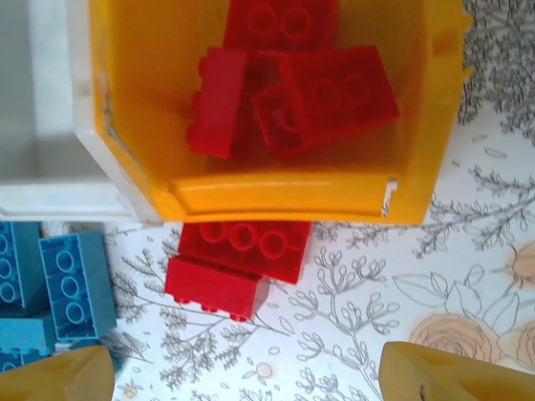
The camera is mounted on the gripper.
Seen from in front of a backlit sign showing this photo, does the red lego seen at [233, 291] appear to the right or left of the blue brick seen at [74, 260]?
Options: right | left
right
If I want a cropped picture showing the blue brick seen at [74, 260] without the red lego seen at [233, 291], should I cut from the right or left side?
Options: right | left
right
